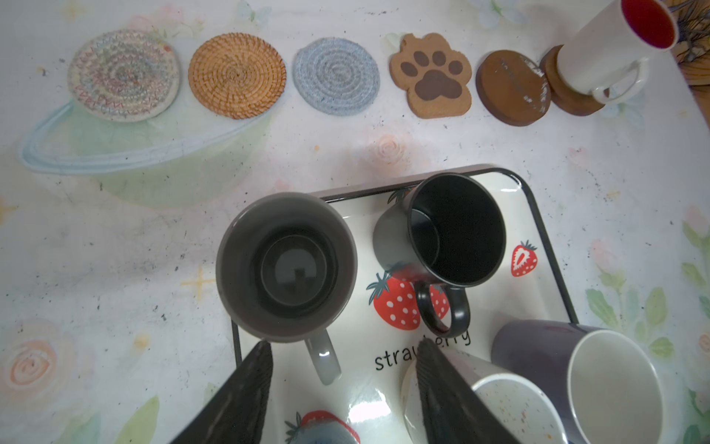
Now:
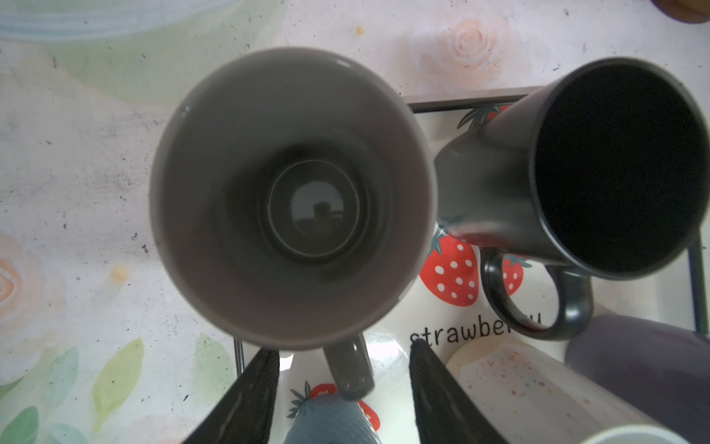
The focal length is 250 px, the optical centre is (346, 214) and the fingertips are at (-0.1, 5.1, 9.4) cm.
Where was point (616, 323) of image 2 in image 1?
[520, 325]
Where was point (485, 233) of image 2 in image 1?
[409, 272]
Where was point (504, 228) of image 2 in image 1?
[411, 266]
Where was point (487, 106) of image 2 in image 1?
[404, 188]
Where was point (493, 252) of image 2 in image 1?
[421, 284]
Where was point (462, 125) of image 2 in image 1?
[391, 201]
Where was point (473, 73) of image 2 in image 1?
[394, 166]
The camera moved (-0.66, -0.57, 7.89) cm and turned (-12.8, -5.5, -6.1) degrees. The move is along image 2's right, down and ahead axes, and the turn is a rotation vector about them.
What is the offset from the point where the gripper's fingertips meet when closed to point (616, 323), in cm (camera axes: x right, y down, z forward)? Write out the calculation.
Match in image 1: (520, 325)
Lens distortion: small
Without the rotation = (520, 325) rotated by (12.8, 5.5, 6.1) degrees = (532, 287)
Parallax in x = 532 - 616 = -84 px
Pixels from centre = 532 - 346 = 186 px
Depth = (focal length × move right - pixels from centre × move ahead) / parallax = (250 × (-0.66) - 186 × 7.89) / (-84) = (-165 - 1467.54) / (-84) = -1632.54 / (-84) = 19.4 cm
Right of the camera ≈ 21.1 cm
Down from the camera ≈ 8.0 cm
Offset = (right, down, depth) - fingertips = (21.1, 8.0, 19.4) - (-0.1, 5.1, 9.4) = (21.2, 2.9, 10.0) cm
Between the fingers? no
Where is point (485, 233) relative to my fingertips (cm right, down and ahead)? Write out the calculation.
Match in image 1: (409, 272)
Lens distortion: small
Without the rotation = (409, 272) rotated by (12.8, 5.5, 6.1) degrees = (429, 224)
Parallax in x = 429 - 485 = -56 px
Pixels from centre = 429 - 346 = 83 px
Depth = (focal length × move right - pixels from centre × move ahead) / parallax = (250 × (-0.66) - 83 × 7.89) / (-56) = (-165 - 654.87) / (-56) = -819.87 / (-56) = 14.6 cm
Right of the camera = (x - centre x) × depth / focal length = (485 - 346) × 14.6 / 250 = 8.1 cm
Down from the camera = (y - centre y) × depth / focal length = (233 - 214) × 14.6 / 250 = 1.1 cm
Offset = (right, down, depth) - fingertips = (8.1, 1.1, 14.6) - (-0.1, 5.1, 9.4) = (8.2, -4.0, 5.2) cm
Between the fingers? no
